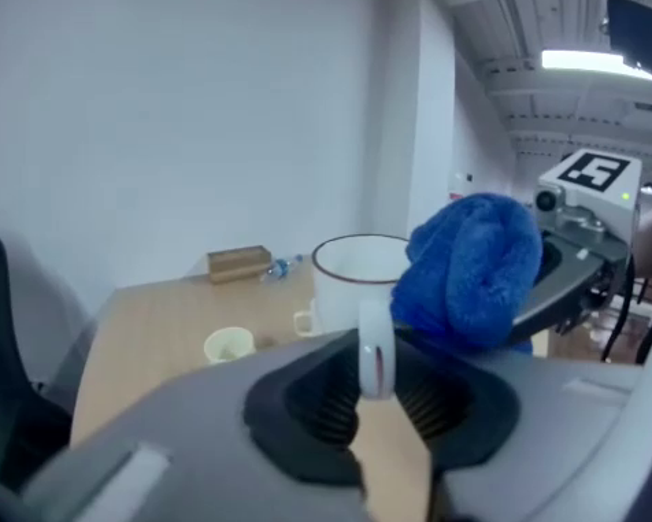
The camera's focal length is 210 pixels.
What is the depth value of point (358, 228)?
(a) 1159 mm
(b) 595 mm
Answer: (a) 1159 mm
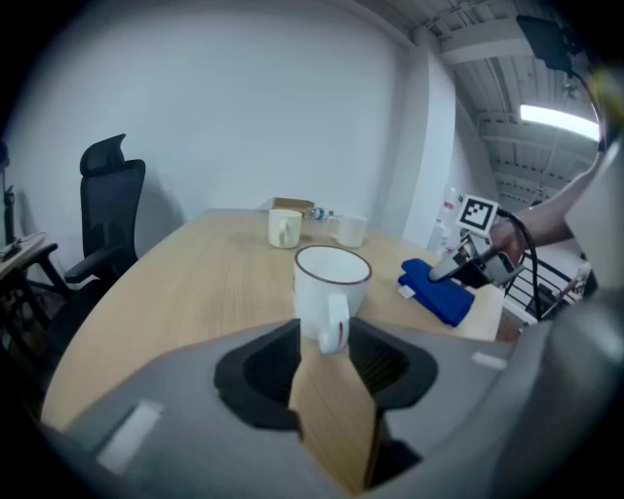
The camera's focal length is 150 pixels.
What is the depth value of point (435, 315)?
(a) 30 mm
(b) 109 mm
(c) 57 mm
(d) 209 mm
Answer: (d) 209 mm
